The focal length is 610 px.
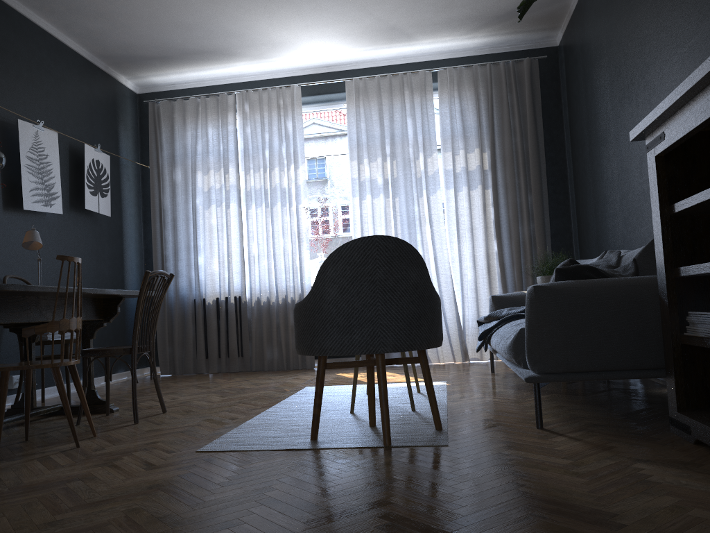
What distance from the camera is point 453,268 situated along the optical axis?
5.75m

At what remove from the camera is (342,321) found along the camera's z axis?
94.4 inches

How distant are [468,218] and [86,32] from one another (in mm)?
3702

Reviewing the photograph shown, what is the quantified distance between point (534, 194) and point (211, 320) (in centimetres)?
330

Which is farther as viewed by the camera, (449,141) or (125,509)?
(449,141)

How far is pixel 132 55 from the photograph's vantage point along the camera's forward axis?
567 cm

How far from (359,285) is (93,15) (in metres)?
3.92

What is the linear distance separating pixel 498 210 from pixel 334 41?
2.16 metres

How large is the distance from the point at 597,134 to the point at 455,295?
187cm

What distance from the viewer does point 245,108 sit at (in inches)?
240

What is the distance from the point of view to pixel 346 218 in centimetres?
632

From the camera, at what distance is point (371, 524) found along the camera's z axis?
151 centimetres

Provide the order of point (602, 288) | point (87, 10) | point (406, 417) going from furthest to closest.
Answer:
point (87, 10)
point (406, 417)
point (602, 288)

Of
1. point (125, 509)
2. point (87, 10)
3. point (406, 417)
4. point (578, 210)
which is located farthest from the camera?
point (578, 210)

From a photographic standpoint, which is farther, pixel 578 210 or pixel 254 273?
pixel 254 273

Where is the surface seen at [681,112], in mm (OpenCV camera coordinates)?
(1078, -541, 2027)

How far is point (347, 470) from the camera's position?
2.04m

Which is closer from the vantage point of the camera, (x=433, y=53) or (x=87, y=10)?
(x=87, y=10)

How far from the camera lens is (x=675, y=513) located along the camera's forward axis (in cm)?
146

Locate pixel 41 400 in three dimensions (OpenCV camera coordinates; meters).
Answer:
(-2.25, 0.89, 4.41)

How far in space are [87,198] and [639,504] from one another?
4919 millimetres

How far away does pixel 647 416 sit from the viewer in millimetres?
2642

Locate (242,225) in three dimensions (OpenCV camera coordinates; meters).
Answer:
(-1.11, -0.50, 6.04)
